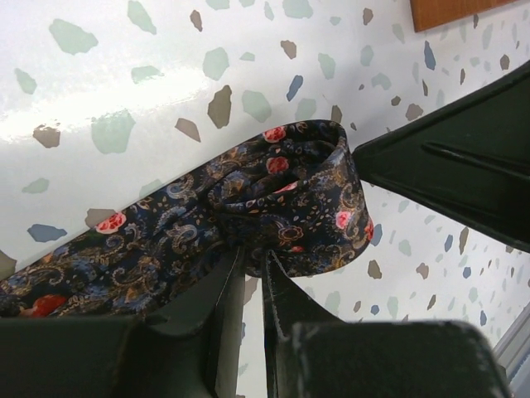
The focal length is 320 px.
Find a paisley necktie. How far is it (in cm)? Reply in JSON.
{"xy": [282, 192], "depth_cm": 12.7}
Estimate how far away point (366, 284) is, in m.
0.229
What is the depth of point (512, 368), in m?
0.031
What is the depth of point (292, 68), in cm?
17.4
